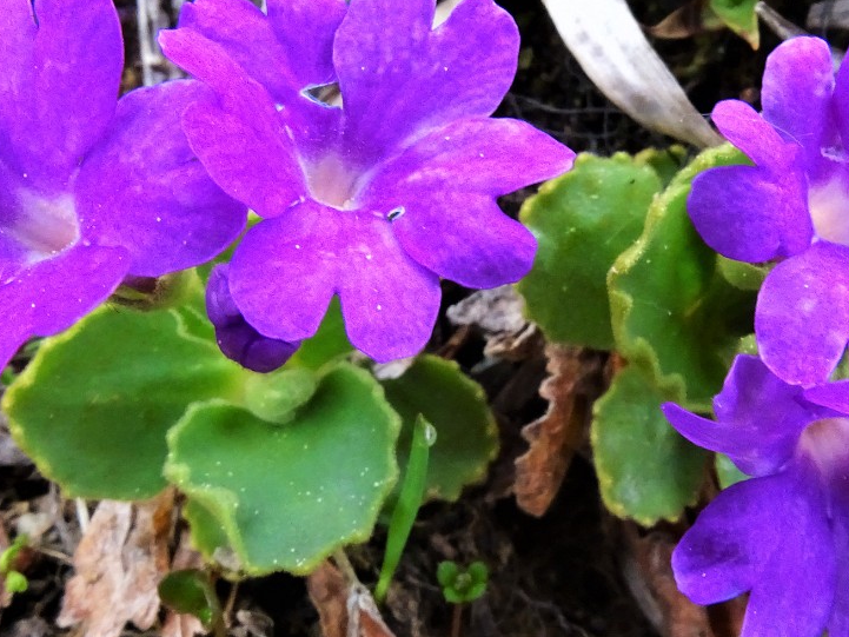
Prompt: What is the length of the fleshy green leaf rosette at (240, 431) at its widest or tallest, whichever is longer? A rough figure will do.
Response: around 3 centimeters

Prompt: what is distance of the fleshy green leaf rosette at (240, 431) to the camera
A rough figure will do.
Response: 9 centimeters from the camera.

